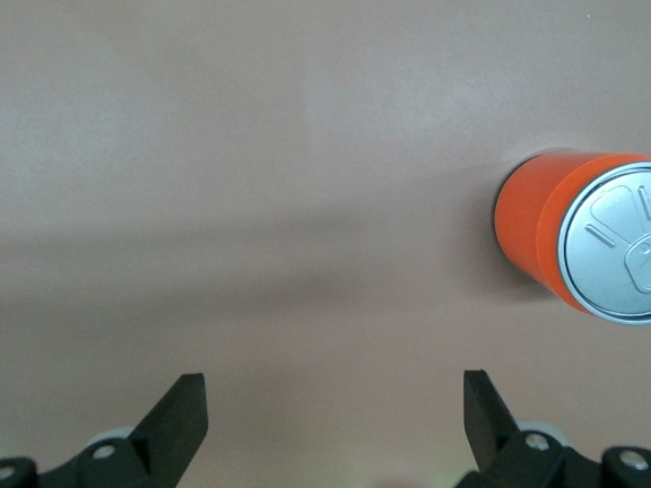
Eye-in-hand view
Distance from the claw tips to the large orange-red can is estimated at 37.5 cm.
